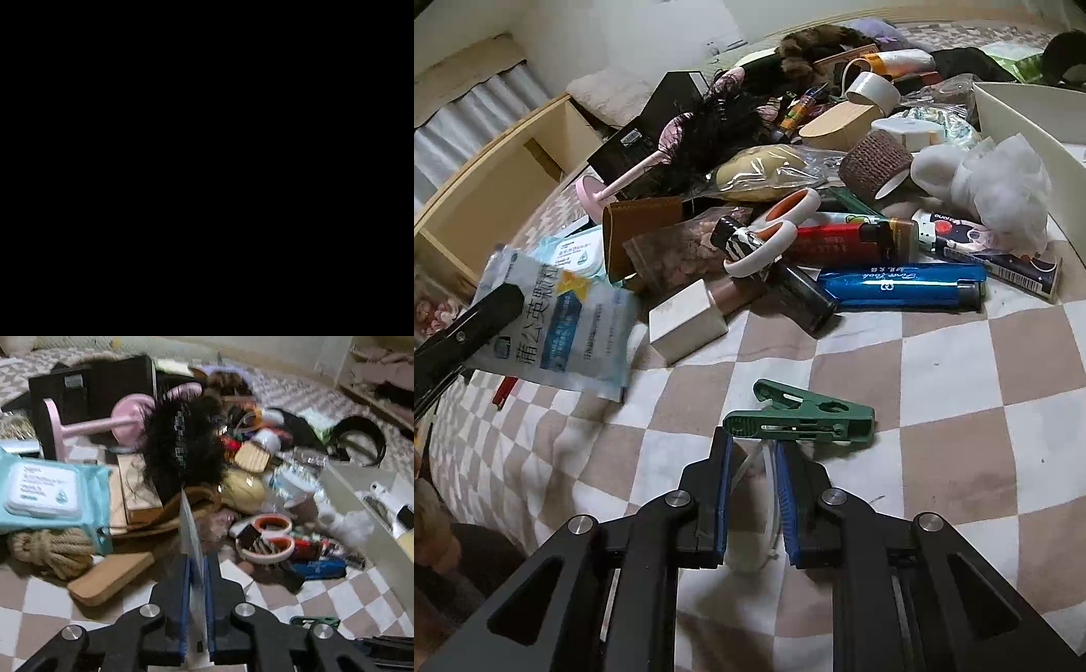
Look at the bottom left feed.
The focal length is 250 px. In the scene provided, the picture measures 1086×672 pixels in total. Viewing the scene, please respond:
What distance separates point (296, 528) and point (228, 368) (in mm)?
488

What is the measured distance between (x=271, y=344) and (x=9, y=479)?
4.716ft

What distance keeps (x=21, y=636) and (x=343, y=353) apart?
1.912 metres

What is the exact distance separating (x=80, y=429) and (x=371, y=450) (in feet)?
2.694

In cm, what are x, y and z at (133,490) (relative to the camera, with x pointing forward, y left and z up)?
(23.4, 7.0, 1.3)

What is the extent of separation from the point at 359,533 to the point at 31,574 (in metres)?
0.327

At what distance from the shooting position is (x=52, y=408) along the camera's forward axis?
0.210 metres

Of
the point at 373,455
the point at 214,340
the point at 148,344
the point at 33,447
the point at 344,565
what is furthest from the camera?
the point at 214,340

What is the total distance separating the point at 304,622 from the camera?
0.188 m

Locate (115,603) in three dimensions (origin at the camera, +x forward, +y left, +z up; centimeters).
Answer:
(16.7, 6.7, -7.4)

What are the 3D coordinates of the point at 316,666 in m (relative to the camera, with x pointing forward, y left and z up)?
(0.056, -0.032, -0.046)

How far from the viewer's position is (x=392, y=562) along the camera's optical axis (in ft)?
0.774

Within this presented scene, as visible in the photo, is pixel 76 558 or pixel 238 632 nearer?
pixel 238 632

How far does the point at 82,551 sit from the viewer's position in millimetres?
167

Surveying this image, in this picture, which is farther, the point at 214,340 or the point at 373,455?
the point at 214,340

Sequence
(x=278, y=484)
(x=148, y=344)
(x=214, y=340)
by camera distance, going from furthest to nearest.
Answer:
(x=214, y=340)
(x=148, y=344)
(x=278, y=484)

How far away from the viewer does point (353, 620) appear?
0.195 m

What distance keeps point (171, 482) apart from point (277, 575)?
0.135 m

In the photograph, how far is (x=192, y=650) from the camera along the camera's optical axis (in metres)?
0.151

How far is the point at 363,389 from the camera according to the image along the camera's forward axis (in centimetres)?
125.6

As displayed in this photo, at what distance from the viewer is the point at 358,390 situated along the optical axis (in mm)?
1290

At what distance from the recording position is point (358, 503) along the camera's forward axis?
0.951 feet

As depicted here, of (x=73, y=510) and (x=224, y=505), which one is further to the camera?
(x=224, y=505)
